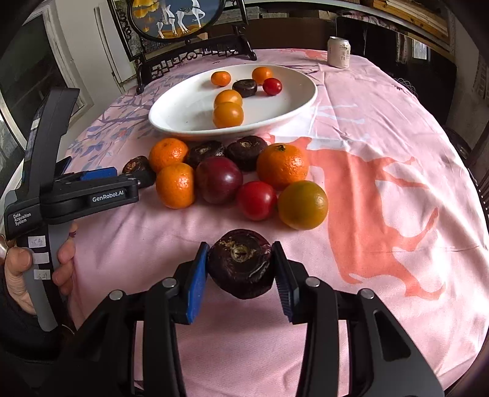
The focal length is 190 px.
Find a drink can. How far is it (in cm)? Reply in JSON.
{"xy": [338, 51], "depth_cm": 32.4}
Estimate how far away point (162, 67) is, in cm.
47.0
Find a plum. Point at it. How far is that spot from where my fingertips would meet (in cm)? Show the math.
Where the fingertips would meet: at (243, 251), depth ≈ 12.9 cm
Plum: at (218, 180), depth ≈ 14.6 cm
Ahead = object depth - fingertip depth = 14.6 - 12.9 = 1.7 cm
Right of the fingertips ≈ -1.9 cm
Down from the fingertips ≈ -5.1 cm
Distance = sqrt(ahead^2 + right^2 + down^2) = sqrt(1.7^2 + (-1.9)^2 + (-5.1)^2) = 5.7 cm
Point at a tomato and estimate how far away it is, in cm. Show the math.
Location: (255, 200)
Edges: (237, 192), (273, 208)
Span in the image = sqrt((273 - 237)^2 + (208 - 192)^2) = 39 px
Physical span ≈ 2.9 cm
Distance from the camera = focal length * physical span / span in the image = 190 * 2.9 / 39 = 14.1 cm
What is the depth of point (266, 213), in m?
0.135
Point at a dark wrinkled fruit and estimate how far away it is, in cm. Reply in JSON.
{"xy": [241, 262], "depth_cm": 10.3}
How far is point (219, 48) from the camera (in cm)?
46.6
